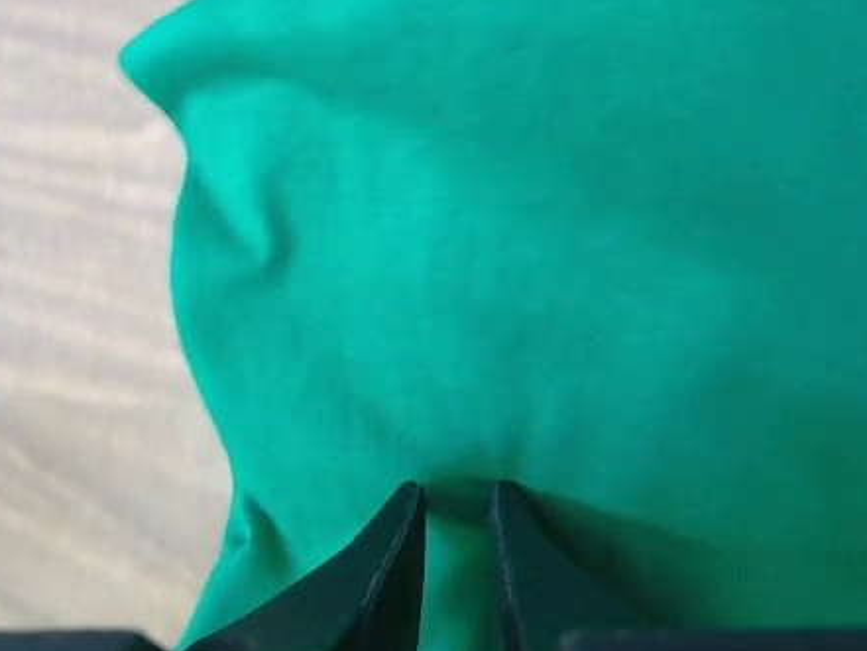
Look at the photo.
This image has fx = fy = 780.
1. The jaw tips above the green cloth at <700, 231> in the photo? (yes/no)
No.
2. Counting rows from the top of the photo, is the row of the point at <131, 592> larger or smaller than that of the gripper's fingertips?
The row number is larger for the point at <131, 592>.
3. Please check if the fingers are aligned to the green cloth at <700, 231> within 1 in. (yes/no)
No
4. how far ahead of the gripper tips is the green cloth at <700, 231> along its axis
1.9 cm from the fingertips.
